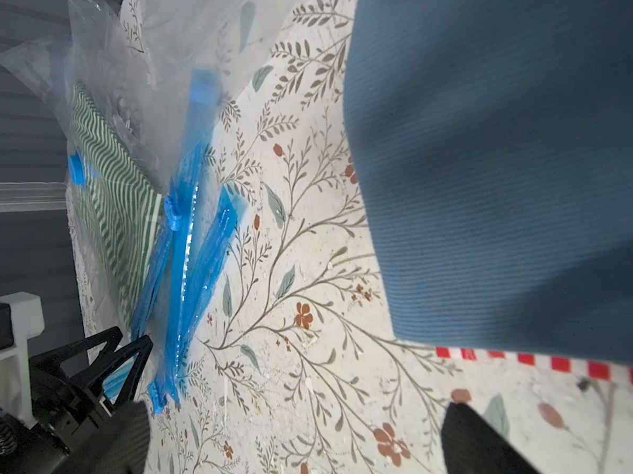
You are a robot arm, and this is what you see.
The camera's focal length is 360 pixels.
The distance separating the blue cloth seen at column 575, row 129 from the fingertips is 10 cm.
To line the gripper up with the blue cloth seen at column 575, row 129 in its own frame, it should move 7 cm to the right and 7 cm up.
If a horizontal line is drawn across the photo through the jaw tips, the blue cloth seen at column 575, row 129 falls above it.
